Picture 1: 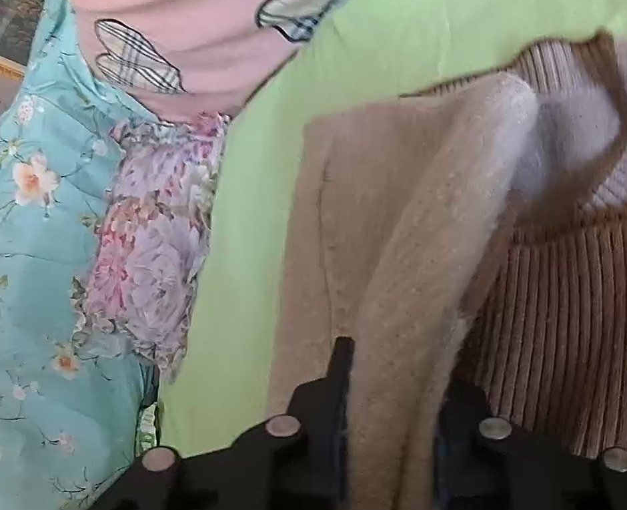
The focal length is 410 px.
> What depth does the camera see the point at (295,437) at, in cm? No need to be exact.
8 centimetres
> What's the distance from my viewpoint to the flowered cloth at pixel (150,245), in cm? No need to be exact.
64 centimetres
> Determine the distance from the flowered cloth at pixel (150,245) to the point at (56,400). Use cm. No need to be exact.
32 centimetres
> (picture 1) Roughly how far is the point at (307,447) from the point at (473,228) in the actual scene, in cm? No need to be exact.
6 centimetres
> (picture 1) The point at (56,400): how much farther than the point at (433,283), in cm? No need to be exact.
49 centimetres
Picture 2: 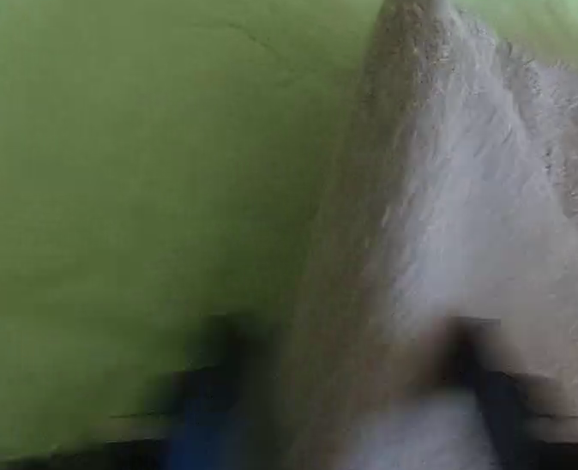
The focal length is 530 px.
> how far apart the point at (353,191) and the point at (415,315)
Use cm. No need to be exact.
3 centimetres
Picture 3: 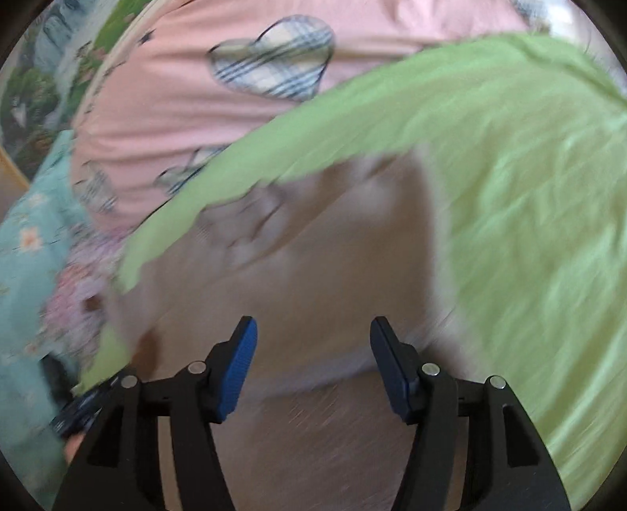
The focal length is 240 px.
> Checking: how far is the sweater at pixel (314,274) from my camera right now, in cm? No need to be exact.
21 centimetres
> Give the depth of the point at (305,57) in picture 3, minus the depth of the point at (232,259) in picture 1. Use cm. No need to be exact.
-18 centimetres
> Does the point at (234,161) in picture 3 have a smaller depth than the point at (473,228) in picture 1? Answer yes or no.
no
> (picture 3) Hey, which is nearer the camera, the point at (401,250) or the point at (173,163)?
the point at (401,250)
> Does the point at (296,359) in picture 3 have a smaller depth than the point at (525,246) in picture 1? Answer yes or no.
no
